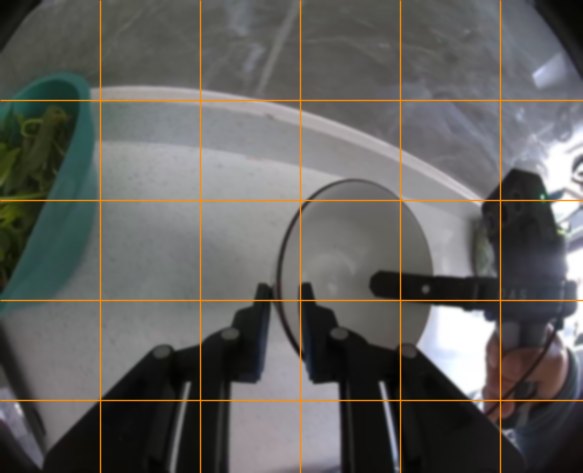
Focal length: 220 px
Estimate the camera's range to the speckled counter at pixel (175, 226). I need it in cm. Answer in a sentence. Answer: The depth of the speckled counter at pixel (175, 226) is 16.5 cm.
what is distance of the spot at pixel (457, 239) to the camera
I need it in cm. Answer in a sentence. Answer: From where the picture was taken, the spot at pixel (457, 239) is about 30.5 cm away.
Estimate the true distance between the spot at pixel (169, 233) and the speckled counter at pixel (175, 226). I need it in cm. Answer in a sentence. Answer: In the real scene, the spot at pixel (169, 233) and the speckled counter at pixel (175, 226) are separated by 0.7 cm, point to point.
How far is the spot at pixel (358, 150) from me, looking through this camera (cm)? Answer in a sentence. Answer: The distance between the lens and the spot at pixel (358, 150) is 17.6 cm.
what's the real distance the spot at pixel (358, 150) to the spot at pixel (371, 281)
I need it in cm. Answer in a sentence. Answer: Measured point to point, the spot at pixel (358, 150) and the spot at pixel (371, 281) are 10.7 cm apart.
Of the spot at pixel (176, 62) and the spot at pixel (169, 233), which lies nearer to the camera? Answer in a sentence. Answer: Of the spot at pixel (176, 62) and the spot at pixel (169, 233), the lower depth value goes to the spot at pixel (176, 62).
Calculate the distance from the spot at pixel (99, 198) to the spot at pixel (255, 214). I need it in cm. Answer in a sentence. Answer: As the crow flies, the spot at pixel (99, 198) to the spot at pixel (255, 214) is 14.3 cm.
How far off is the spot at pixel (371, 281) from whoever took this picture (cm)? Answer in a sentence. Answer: Seen from the camera, the spot at pixel (371, 281) lies at a depth of 15.6 cm.
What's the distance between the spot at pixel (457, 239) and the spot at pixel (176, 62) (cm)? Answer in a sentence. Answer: Between the spot at pixel (457, 239) and the spot at pixel (176, 62), the distance is 43.3 cm.
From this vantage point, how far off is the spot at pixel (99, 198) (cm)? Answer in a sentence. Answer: The spot at pixel (99, 198) sits 14.5 cm from the camera.
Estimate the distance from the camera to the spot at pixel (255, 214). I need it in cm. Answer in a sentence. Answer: The camera sees the spot at pixel (255, 214) at a depth of 19.1 cm.
